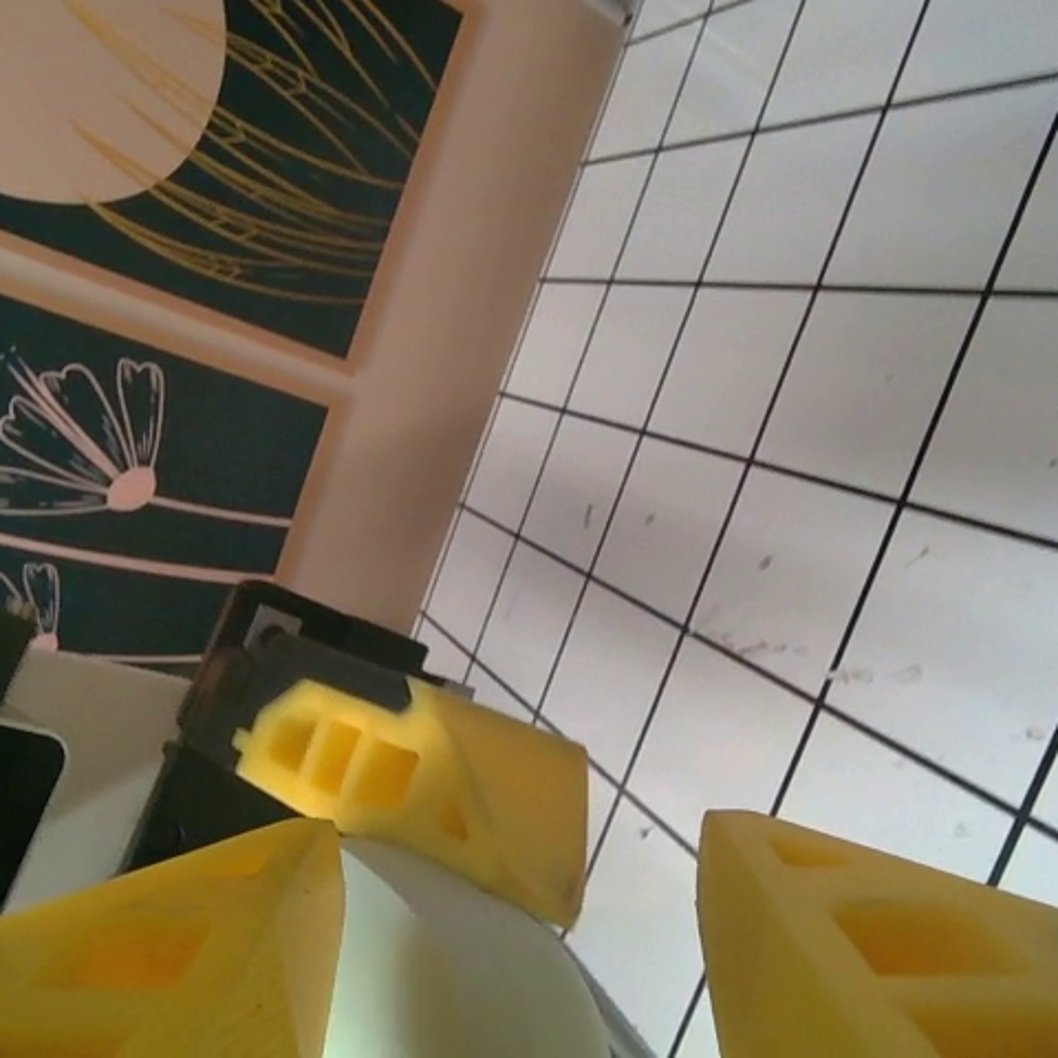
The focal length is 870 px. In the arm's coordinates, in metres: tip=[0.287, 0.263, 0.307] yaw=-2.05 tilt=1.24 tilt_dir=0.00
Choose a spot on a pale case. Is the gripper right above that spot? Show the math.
Pale case: at (435, 981)
Spot straight below the gripper: right of the image
Gap right in the image ≈ -0.010 m
Gap up in the image ≈ -0.011 m
Image right, in the arm's axes = (cos(yaw), sin(yaw)) = (cos(-2.05), sin(-2.05)) = (-0.461, -0.887)
Image up, in the arm's axes = (-sin(yaw), cos(yaw)) = (0.887, -0.461)
Move = gap right * image right + gap up * image up = -0.010 * (-0.461, -0.887) + (-0.011) * (0.887, -0.461) = (-0.005, 0.014) m
New position = tip + move = (0.287, 0.263) + (-0.005, 0.014) = (0.282, 0.277) m
Distance to move = sqrt((-0.005)^2 + 0.014^2) = 0.015 m
Lined up (within 0.02 m)? 0.015 < 0.02, so yes
